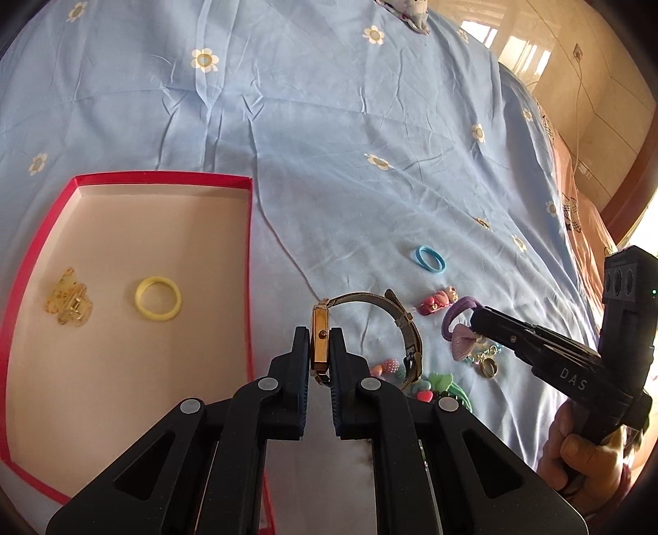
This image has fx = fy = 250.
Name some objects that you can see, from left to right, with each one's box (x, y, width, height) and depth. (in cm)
yellow hair tie: [135, 276, 47, 45]; 15.9 cm
pink hair clip: [416, 286, 42, 30]; 23.4 cm
green hair tie: [427, 372, 46, 41]; 17.3 cm
round pendant charm: [478, 357, 20, 21]; 20.7 cm

